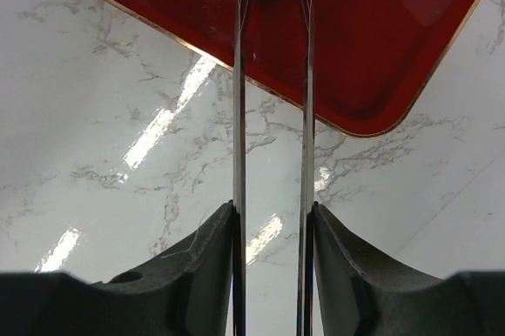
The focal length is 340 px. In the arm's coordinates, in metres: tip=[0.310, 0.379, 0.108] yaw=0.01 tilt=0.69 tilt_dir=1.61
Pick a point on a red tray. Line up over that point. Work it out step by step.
Red tray: at (392, 11)
Going straight down, the gripper lands at: (276, 171)
Gap right in the picture ≈ 0.074 m
Gap up in the picture ≈ 0.104 m
Picture right, in the arm's axes = (cos(yaw), sin(yaw)) = (cos(0.01), sin(0.01)) = (1.000, 0.010)
Picture up, in the arm's axes = (-sin(yaw), cos(yaw)) = (-0.010, 1.000)
Move = gap right · picture right + gap up · picture up = 0.074 · (1.000, 0.010) + 0.104 · (-0.010, 1.000) = (0.073, 0.105) m
Goal = tip + move = (0.310, 0.379) + (0.073, 0.105) = (0.383, 0.484) m
Length of the move = √(0.073² + 0.105²) = 0.128 m
Lined up to begin with (within 0.02 m)? 0.128 ≥ 0.02, so no
